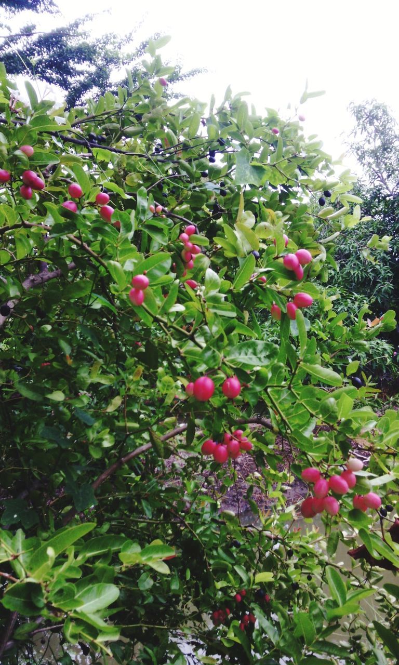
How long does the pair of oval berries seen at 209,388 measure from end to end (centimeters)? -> 5.3 cm
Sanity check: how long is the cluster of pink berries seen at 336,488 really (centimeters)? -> 7.5 cm
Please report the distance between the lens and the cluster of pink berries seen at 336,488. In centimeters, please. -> 45.9 cm
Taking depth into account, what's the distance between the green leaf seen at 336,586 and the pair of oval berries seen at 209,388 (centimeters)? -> 26.6 cm
